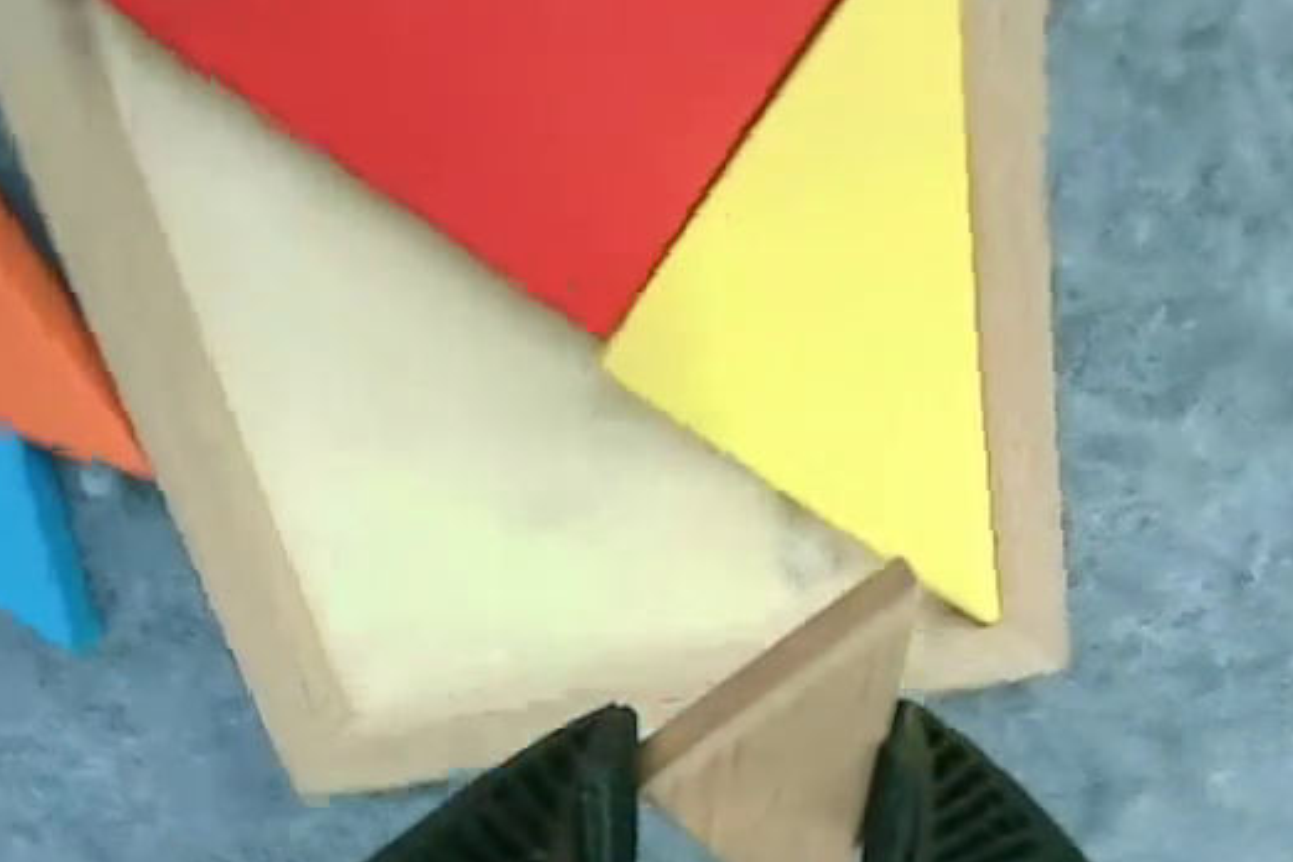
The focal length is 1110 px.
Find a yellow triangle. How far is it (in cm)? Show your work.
Position in the image: (803, 325)
Endpoints: (641, 297), (972, 276)
Size in the image = √((972 - 641)² + (297 - 276)²) = 332 px
Physical size ≈ 4.2 cm
Distance = focal length × physical size / size in the image = 1110 × 4.2 / 332 = 14.0 cm
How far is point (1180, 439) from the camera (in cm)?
16.0
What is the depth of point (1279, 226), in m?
0.147
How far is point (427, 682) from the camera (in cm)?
17.3
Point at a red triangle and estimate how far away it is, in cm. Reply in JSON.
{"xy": [546, 95], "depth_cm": 13.1}
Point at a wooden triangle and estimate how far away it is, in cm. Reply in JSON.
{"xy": [761, 766], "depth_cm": 11.7}
